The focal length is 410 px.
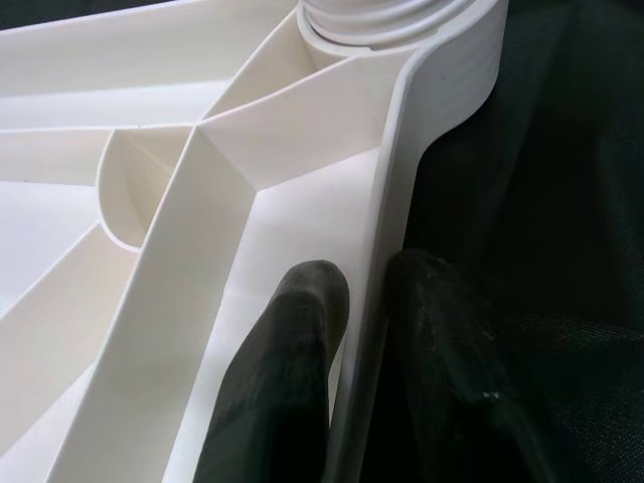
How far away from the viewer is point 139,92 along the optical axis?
0.218 metres

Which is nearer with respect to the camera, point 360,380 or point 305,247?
point 360,380

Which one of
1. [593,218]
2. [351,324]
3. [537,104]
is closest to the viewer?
[351,324]

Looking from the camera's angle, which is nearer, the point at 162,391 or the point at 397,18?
the point at 397,18

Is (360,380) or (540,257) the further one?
(540,257)

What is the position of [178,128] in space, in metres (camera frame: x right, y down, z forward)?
(-0.052, -0.040, 0.141)

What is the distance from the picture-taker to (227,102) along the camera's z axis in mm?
150

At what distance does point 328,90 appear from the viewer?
0.117 meters

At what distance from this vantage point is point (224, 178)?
0.489 ft

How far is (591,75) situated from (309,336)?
134 millimetres

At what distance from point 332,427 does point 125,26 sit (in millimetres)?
195

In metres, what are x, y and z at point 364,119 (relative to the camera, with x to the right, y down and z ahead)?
(0.011, -0.038, 0.122)

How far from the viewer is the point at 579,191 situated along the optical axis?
0.385 ft

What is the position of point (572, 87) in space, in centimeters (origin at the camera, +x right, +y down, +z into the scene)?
(8.2, -5.3, 13.4)

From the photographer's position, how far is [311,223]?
0.145m

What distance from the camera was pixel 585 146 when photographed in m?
0.123

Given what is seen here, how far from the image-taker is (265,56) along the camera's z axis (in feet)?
0.490

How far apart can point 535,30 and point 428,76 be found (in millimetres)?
76

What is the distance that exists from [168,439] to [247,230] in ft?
0.245

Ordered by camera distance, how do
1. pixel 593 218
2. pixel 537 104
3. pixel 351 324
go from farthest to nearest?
pixel 537 104 > pixel 593 218 > pixel 351 324

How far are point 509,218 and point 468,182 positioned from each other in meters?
0.018

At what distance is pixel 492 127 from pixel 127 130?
133mm

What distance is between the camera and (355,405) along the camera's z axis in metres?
0.083
